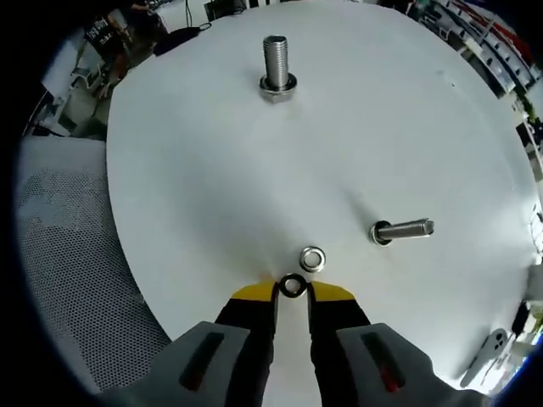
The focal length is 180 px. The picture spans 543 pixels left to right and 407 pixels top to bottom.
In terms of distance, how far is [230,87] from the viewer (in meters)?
0.158

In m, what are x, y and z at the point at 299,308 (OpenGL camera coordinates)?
(0.011, -0.077, -0.117)

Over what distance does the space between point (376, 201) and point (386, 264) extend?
0.171ft

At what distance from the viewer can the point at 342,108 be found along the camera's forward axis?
149 mm

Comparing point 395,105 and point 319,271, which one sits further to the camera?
point 395,105

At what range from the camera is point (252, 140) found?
0.143 meters

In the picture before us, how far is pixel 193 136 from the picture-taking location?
0.478 feet

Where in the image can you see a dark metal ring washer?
(293, 286)

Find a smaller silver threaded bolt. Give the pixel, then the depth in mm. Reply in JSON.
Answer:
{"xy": [401, 230], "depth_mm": 89}

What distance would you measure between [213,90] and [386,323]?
0.287 meters

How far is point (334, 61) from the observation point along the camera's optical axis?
0.167 m

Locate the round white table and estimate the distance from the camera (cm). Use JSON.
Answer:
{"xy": [196, 186], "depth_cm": 13.6}

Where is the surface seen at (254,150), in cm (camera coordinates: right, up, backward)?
(-2.4, 4.4, -14.0)

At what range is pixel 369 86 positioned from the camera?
0.157 m

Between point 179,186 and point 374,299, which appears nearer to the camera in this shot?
point 374,299

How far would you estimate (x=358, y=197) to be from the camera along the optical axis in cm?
13.1

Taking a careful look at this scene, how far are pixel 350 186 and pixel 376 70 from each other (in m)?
0.180

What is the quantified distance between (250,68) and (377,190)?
0.192m

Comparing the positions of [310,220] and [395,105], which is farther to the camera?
[395,105]

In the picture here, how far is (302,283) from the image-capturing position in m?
0.118
